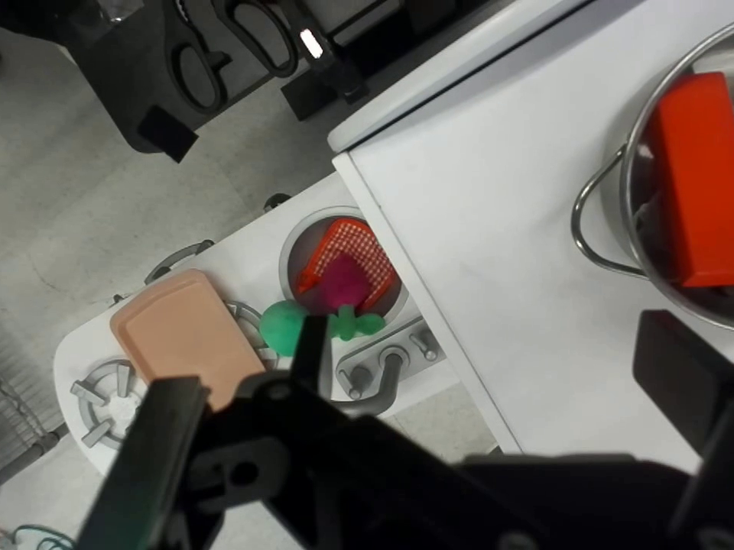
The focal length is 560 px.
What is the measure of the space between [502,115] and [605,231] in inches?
2.94

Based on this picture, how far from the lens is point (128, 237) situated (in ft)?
4.04

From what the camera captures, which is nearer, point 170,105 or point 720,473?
point 720,473

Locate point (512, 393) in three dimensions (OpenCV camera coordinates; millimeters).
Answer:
(80, 64, 303)

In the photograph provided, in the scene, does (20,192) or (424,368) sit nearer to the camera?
(424,368)

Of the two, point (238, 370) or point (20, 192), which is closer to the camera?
point (238, 370)

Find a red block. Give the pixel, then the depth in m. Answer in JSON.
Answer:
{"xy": [712, 180], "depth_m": 0.226}

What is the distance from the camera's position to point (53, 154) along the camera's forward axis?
1.21 m

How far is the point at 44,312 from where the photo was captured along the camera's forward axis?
131.8cm

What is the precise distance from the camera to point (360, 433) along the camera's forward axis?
0.09 metres

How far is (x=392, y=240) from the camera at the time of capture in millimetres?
290

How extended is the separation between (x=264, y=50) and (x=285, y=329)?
36.7 centimetres

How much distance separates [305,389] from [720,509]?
0.245 ft

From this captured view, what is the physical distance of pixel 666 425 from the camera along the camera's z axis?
0.969 feet

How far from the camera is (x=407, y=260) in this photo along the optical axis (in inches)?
11.47

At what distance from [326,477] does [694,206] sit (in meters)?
0.21

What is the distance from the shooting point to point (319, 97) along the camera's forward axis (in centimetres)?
99.2

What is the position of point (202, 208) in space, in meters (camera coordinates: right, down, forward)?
(-0.340, -0.139, 1.176)
